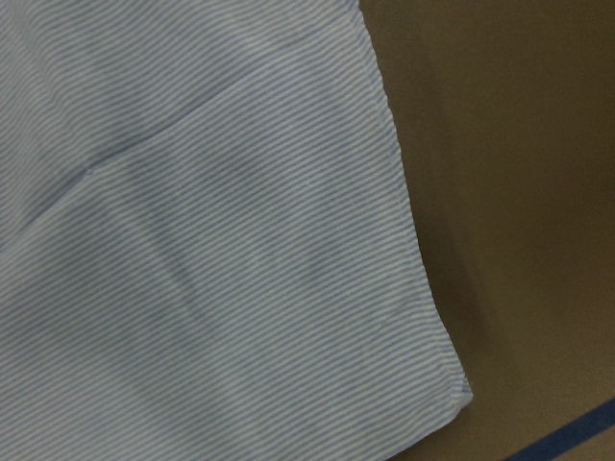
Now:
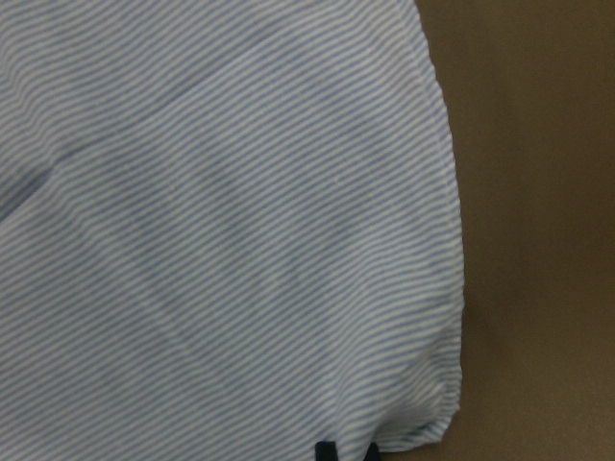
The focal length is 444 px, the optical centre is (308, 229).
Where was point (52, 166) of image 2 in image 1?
[86, 168]
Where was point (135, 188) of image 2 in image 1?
[146, 186]
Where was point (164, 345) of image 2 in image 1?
[166, 311]
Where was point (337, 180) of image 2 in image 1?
[308, 183]
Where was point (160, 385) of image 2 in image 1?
[162, 342]
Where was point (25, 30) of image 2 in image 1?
[64, 58]
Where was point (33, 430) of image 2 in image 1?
[64, 372]
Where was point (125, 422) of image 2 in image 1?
[134, 369]
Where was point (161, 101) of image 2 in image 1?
[169, 116]
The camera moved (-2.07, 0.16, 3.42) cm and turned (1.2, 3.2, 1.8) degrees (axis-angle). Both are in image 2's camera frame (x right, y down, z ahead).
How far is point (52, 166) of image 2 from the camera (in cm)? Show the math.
Match in image 1: (86, 168)
Lens distortion: small
With the camera's turn undone = (86, 168) rotated by (-1.2, -3.2, -1.8) degrees = (53, 183)
Parallax in y = 183 - 166 = 17 px
Pixels from centre = 183 - 229 = -46 px
Depth = (focal length * move down - pixels from centre * move ahead) / parallax = (444 * 0.16 - (-46) * 3.42) / 17 = (71.04 - (-157.32)) / 17 = 228.36 / 17 = 13.4 cm
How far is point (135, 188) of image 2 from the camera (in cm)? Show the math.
Match in image 1: (146, 186)
Lens distortion: small
With the camera's turn undone = (146, 186) rotated by (-1.2, -3.2, -1.8) degrees = (116, 200)
Parallax in x = 116 - 135 = -19 px
Pixels from centre = 116 - 308 = -192 px
Depth = (focal length * move right - pixels from centre * move ahead) / parallax = (444 * (-2.07) - (-192) * 3.42) / (-19) = (-919.08 - (-656.64)) / (-19) = -262.44 / (-19) = 13.8 cm
